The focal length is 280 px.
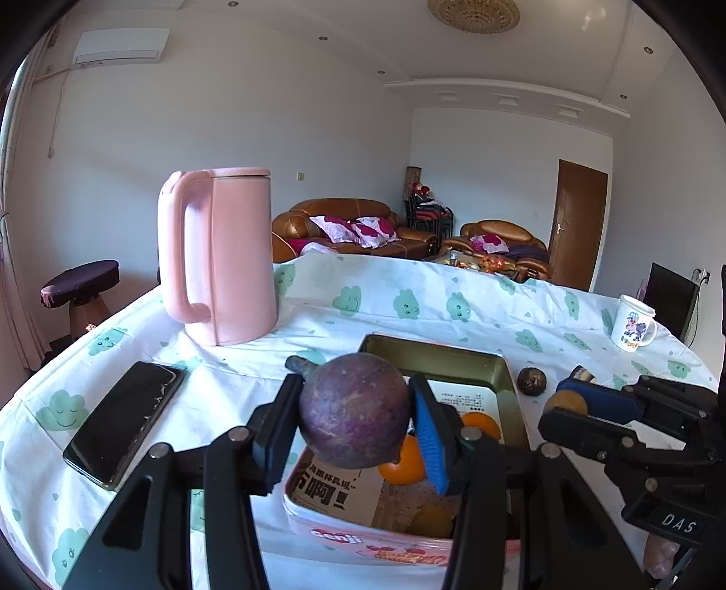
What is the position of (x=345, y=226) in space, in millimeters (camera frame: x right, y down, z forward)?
(-95, -821, 2633)

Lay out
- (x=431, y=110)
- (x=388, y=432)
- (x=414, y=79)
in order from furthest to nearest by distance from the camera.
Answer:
(x=431, y=110)
(x=414, y=79)
(x=388, y=432)

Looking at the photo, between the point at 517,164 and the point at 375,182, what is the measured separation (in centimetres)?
233.4

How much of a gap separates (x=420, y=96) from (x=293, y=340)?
15.888 ft

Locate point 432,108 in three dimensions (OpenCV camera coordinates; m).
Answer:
(1.375, -3.595, 3.831)

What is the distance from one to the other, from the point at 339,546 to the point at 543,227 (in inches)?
183.95

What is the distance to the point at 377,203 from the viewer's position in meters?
3.600

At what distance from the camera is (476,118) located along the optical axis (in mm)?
3486

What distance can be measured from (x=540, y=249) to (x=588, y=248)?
1.063 metres

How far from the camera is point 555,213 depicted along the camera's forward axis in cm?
328.3

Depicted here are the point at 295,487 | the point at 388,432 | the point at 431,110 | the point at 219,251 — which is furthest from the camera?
the point at 431,110

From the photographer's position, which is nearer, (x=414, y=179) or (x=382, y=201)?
(x=382, y=201)

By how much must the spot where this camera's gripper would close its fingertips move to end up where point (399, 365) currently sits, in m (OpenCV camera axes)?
(0.049, 0.025, 0.167)

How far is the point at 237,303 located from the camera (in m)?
0.316

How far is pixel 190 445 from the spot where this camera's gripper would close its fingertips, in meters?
0.157

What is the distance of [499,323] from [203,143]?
2.484 meters

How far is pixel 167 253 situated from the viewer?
217 mm

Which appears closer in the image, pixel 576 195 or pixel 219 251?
pixel 219 251

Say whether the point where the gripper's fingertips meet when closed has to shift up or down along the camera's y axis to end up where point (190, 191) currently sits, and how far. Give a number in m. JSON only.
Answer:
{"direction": "up", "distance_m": 0.152}

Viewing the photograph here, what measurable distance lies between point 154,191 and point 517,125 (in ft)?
16.078

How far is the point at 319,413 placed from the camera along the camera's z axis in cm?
8.9

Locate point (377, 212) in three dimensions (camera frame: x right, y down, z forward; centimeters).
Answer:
(29.7, -129.8, 349.8)

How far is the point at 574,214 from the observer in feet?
10.188

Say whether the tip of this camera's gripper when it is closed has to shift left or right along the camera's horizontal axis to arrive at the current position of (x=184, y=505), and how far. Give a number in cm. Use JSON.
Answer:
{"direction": "left", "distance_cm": 4.9}

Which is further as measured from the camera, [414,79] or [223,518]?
[414,79]

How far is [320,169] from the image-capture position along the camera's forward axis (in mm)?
2923

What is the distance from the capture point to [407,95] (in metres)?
3.500
